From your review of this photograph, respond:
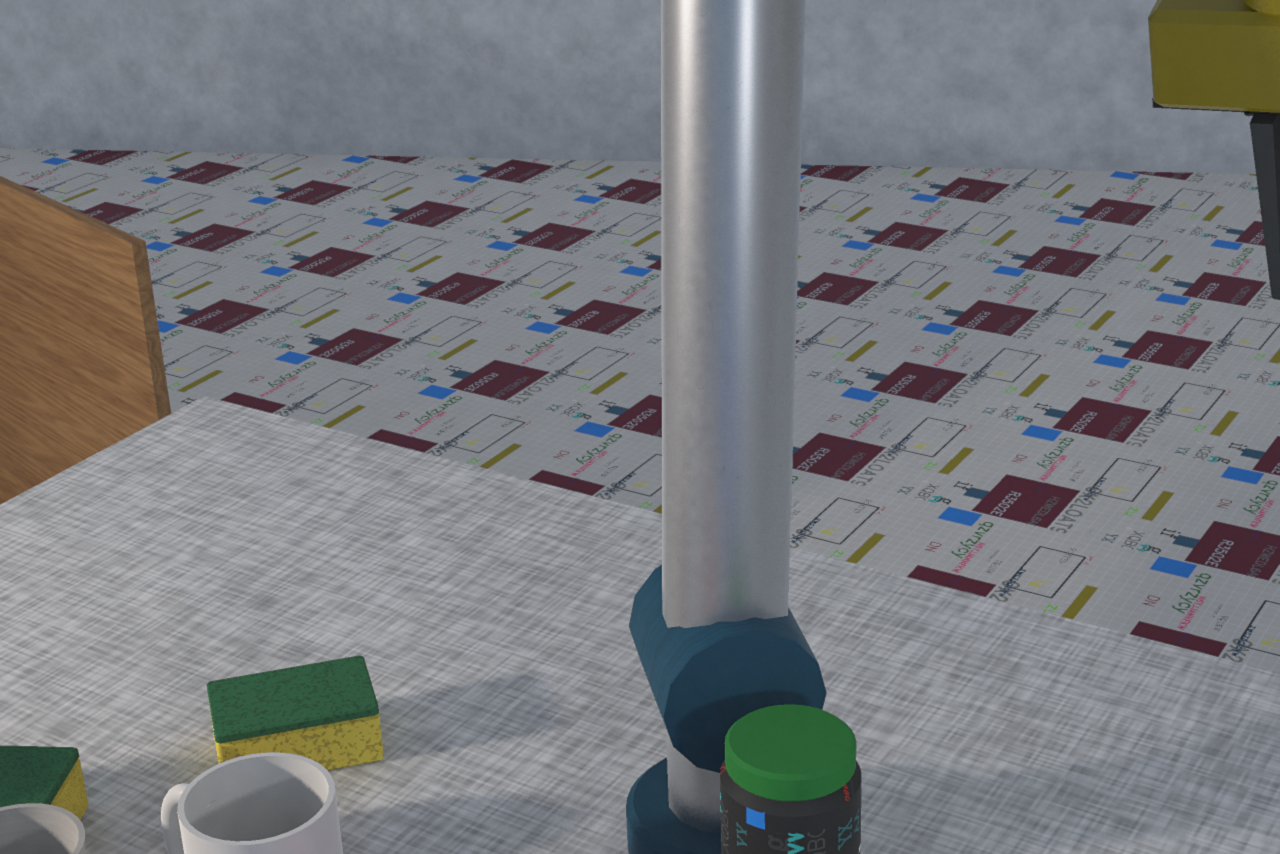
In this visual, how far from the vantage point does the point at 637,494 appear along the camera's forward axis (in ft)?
9.431

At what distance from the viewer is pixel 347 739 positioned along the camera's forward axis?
45.46 inches

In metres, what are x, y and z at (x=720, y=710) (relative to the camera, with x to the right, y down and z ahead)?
(0.040, 0.139, 0.987)

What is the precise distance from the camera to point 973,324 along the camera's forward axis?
11.149 feet

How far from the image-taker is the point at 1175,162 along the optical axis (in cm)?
407.4

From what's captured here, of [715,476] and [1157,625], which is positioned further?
[1157,625]

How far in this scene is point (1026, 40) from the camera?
158.33 inches

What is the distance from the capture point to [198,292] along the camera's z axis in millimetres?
3665

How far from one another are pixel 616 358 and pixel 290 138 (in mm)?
1396

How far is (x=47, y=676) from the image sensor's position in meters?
1.266

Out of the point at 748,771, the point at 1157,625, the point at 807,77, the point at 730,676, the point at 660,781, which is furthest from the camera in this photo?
the point at 807,77

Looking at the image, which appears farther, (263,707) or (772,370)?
(263,707)

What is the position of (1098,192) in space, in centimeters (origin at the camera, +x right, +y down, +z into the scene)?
(91.1, -46.6, 398.7)

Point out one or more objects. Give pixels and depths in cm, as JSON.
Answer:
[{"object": "sponge", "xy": [299, 713], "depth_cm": 114.8}]

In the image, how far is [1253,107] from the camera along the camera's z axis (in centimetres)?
92.6

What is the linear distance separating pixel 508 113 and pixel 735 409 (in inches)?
134.89

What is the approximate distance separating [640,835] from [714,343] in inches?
11.07

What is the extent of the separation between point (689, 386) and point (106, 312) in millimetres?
1086
